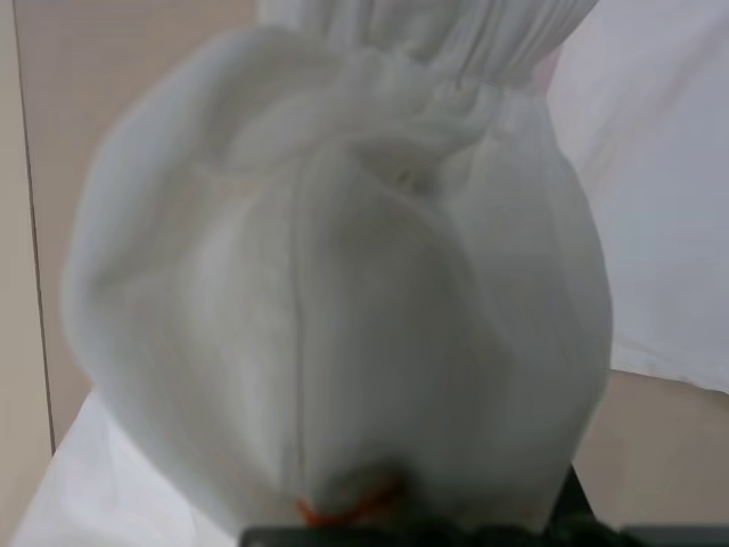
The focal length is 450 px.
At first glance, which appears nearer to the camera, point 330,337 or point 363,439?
point 363,439

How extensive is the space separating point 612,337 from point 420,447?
8.9 centimetres

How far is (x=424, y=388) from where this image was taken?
13.6 centimetres

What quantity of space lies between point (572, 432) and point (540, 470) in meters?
0.040

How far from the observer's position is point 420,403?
12.9 centimetres

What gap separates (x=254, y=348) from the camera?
14.0 cm

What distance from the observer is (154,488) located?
165 millimetres

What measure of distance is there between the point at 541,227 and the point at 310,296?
0.299ft

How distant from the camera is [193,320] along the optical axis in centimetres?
16.0

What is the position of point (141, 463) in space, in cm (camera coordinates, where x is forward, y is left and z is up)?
(16.9, 8.4, -7.1)

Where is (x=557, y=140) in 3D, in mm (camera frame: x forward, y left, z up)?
(175, -75, 52)

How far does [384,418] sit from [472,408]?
0.036 meters

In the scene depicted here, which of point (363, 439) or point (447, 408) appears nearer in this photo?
point (363, 439)

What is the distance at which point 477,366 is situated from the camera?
153 mm

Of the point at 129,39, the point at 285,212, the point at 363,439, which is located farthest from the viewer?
the point at 129,39

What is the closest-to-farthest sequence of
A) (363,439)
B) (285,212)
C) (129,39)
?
(363,439) → (285,212) → (129,39)

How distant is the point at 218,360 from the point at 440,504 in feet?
0.285

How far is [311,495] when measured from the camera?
0.311ft

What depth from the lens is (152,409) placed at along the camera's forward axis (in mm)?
159

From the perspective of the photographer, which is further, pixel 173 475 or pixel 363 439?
pixel 173 475

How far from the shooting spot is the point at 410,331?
0.157m

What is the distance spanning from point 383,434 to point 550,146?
0.439 ft

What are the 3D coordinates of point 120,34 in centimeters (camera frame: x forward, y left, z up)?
(24.1, 13.1, 13.0)
